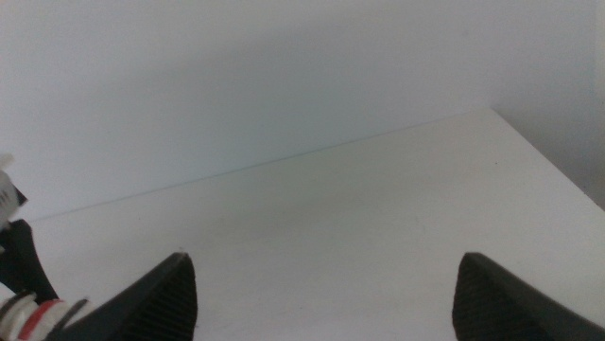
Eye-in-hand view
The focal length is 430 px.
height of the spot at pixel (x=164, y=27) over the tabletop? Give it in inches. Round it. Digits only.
9
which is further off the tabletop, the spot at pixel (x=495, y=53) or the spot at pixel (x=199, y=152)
spot at pixel (x=495, y=53)
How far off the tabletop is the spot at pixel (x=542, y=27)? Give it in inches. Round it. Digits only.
4
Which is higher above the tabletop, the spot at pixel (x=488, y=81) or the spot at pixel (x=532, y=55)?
spot at pixel (x=532, y=55)
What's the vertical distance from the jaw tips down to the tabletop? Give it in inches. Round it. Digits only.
7
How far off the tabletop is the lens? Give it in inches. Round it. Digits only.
11
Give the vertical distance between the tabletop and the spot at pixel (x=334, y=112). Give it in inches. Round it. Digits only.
2
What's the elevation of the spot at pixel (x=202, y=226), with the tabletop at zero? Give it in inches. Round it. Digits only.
0
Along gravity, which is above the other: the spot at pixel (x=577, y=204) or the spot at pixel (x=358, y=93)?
spot at pixel (x=358, y=93)
